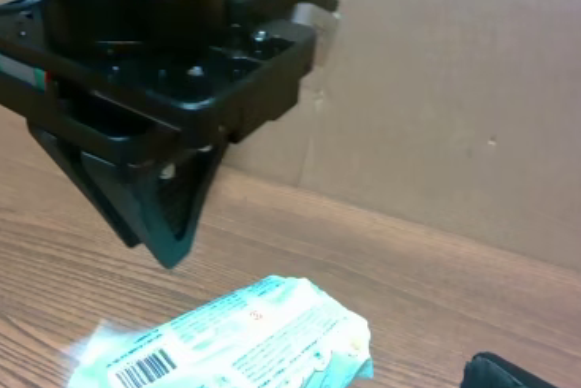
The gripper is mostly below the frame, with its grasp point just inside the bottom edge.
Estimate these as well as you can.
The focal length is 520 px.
Compute the distance along the gripper's forward axis from the finger tips to the barcode label. (Unit: millimetres) Answer in JSON.
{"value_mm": 86}
Do we move right or left to line up with the barcode label? Answer in JSON.
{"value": "left"}
